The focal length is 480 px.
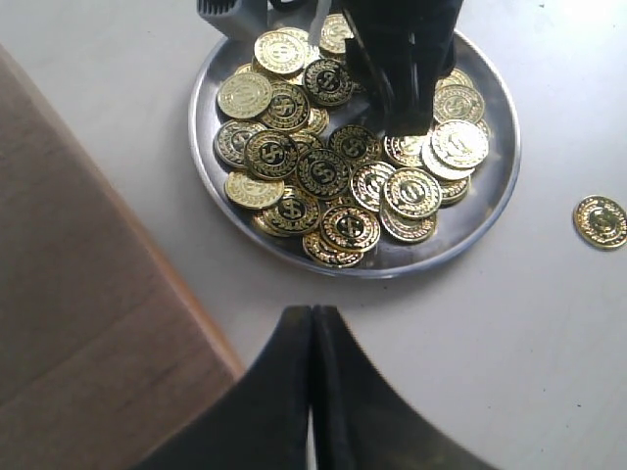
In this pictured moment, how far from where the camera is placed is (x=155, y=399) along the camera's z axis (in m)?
0.139

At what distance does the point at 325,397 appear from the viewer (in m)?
0.080

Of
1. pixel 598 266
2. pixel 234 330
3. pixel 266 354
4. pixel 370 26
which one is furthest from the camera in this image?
pixel 598 266

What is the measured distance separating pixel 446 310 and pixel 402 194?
0.069 m

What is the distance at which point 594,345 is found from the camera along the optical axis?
10.22 inches

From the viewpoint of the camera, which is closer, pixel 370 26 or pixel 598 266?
pixel 370 26

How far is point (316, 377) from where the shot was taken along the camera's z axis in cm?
9.6

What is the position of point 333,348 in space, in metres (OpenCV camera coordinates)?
(0.004, 0.026, 0.093)

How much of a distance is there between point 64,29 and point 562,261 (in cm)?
34.3

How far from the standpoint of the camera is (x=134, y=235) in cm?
15.9

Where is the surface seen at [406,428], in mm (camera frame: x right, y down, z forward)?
(13, 30, 68)

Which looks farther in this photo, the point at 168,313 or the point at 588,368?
the point at 588,368

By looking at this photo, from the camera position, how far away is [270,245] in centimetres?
25.7

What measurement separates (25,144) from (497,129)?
0.254m

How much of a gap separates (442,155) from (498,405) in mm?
140

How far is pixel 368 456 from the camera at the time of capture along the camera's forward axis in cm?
6.0

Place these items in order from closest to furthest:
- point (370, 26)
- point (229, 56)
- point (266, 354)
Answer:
point (266, 354)
point (370, 26)
point (229, 56)

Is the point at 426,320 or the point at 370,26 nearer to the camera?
the point at 370,26

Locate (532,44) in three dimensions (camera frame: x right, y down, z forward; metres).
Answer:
(0.155, -0.119, 0.343)

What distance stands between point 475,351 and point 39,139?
0.222m

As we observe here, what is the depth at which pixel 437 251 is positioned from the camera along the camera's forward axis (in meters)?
0.264

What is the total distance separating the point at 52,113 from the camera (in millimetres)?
181

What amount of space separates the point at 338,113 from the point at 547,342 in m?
0.178
